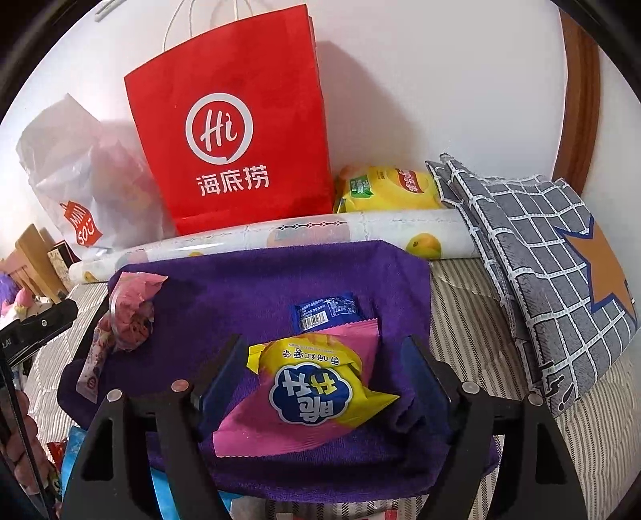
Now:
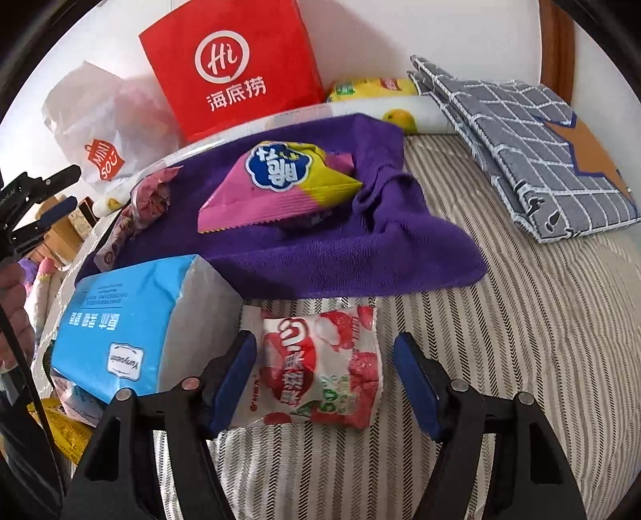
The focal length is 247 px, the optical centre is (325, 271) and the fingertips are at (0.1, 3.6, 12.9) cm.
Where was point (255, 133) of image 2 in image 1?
[254, 247]
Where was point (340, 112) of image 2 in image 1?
[359, 234]
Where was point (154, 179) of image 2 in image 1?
[134, 294]
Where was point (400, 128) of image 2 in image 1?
[427, 263]
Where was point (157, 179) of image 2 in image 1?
[138, 295]
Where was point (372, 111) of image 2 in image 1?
[396, 235]
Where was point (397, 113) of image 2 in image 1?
[424, 239]
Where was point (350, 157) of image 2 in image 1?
[376, 322]
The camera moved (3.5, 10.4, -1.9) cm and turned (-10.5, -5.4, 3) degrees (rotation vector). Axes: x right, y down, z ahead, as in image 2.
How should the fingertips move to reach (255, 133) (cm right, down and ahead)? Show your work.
Same point in image 1: (254, 247)
Lens distortion: too large to triangulate
Depth: about 25.8 cm
Right of the camera: about -8.6 cm
Down from the camera: about -17.0 cm
From the fingertips = (right, down, depth) - fingertips = (-8.6, -17.0, 25.8) - (0.1, 3.6, 12.9) = (-8.7, -20.6, 12.9) cm
Between the fingers? no
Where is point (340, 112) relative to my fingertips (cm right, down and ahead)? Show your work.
Same point in image 1: (359, 234)
Lens distortion: too large to triangulate
Depth: about 24.2 cm
Right of the camera: about 1.7 cm
Down from the camera: about -18.5 cm
From the fingertips = (right, down, depth) - fingertips = (1.7, -18.5, 24.2) - (0.1, 3.6, 12.9) = (1.6, -22.1, 11.3) cm
Between the fingers? no
